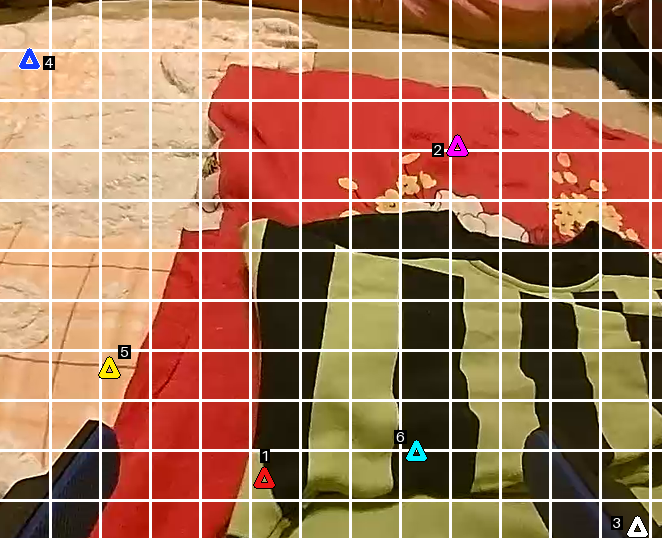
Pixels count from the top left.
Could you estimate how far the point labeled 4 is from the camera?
568 mm.
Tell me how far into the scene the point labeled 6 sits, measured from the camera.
227 mm.
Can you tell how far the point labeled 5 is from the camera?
272 mm.
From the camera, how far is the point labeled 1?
207 mm.
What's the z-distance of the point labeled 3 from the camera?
67 mm.
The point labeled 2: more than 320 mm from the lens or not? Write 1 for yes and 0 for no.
1
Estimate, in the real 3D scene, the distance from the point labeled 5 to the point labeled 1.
125 mm.
